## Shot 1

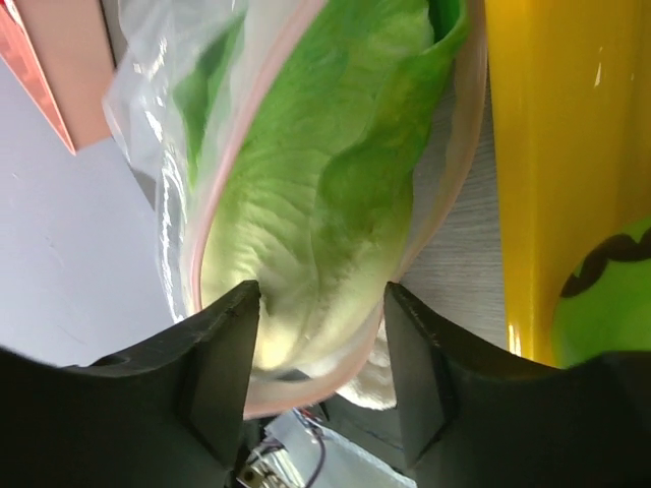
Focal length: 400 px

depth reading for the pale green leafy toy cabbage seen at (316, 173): 129 mm
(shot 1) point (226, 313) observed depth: 109 mm
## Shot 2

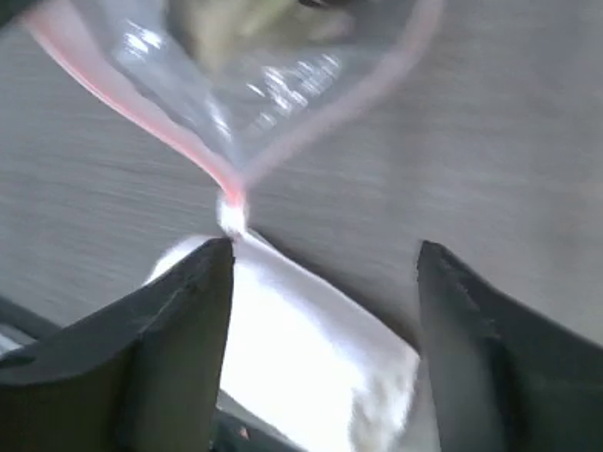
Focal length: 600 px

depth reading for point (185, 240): 478 mm
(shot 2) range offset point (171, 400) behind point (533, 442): 31 mm
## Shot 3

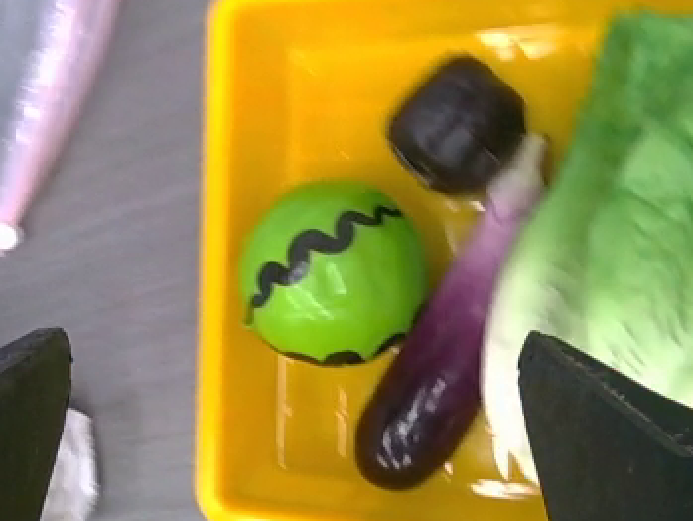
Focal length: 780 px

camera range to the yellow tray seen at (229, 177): 348 mm
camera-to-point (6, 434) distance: 112 mm
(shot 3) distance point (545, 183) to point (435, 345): 91 mm
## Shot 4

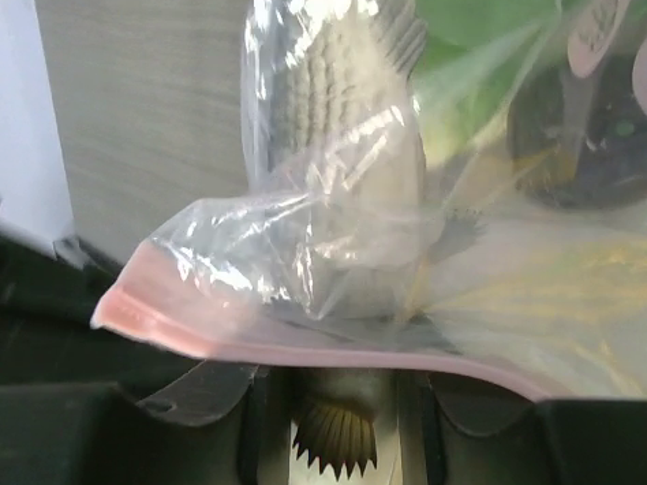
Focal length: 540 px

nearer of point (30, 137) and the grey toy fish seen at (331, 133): The grey toy fish seen at (331, 133)
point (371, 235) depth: 116 mm
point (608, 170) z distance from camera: 241 mm
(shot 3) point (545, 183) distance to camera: 351 mm
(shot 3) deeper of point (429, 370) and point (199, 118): Point (199, 118)
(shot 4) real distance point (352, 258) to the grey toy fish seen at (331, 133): 27 mm
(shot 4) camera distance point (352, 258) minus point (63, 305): -60 mm
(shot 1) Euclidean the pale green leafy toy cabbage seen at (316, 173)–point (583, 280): 86 mm
